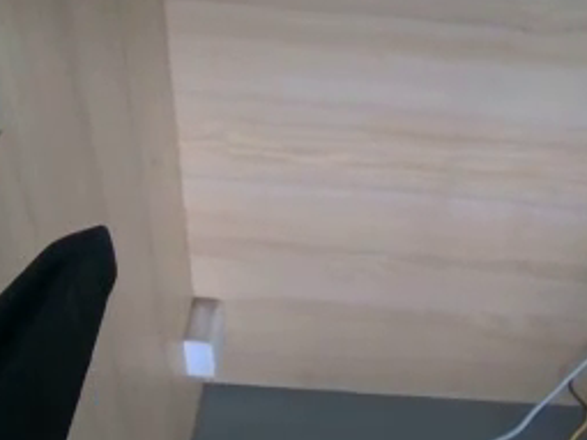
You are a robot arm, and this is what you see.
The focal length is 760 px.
Operator: the camera and pixel (456, 79) more than 53 cm apart?
Robot: yes
Operator: Distance between pixel (378, 385) and pixel (537, 381) please
Roughly is fine.
Robot: Somewhere around 25 cm.
Operator: Under 40 cm from the camera, pixel (539, 5)?
Robot: no
Operator: Compare the depth of pixel (537, 381) and pixel (102, 385). Which is farther?
Robot: Pixel (537, 381), it's more distant.
Operator: What depth would a depth sensor at the camera report for pixel (169, 429)? Roughly is fine.
Robot: Maybe 98 cm.
